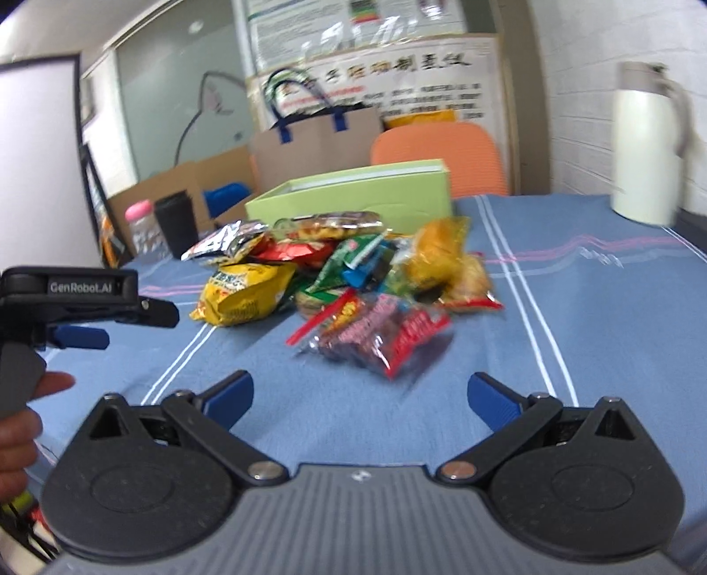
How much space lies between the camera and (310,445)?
18.1 centimetres

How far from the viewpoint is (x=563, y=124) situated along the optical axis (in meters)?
0.822

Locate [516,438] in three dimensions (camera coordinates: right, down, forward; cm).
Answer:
(3.6, 3.4, 6.6)

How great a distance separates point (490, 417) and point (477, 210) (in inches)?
18.12

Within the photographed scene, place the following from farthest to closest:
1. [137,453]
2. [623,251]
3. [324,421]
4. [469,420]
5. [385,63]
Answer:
[385,63]
[623,251]
[324,421]
[469,420]
[137,453]

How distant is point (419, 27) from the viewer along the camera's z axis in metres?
0.866

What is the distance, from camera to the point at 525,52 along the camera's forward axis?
0.828m

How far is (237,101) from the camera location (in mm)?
1147

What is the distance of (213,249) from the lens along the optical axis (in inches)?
11.96

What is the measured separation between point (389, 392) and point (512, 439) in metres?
0.149

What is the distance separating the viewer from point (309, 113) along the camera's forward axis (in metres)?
1.105

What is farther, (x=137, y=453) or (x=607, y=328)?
(x=607, y=328)

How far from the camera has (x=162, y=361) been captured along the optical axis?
28.2cm

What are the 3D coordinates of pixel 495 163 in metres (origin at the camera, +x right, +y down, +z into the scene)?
(0.346, -0.345, 0.776)

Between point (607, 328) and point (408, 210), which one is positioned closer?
point (607, 328)

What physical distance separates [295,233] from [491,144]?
70.0cm

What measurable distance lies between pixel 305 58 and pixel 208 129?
552 mm

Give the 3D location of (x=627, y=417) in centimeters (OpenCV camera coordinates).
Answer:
(7.1, 3.3, 6.3)

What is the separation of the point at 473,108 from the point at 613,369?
1.113 m

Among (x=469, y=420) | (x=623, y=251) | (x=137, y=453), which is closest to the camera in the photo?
(x=137, y=453)

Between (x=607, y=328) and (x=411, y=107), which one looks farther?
(x=411, y=107)

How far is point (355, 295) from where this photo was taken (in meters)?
0.277

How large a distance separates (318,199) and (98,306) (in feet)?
1.081
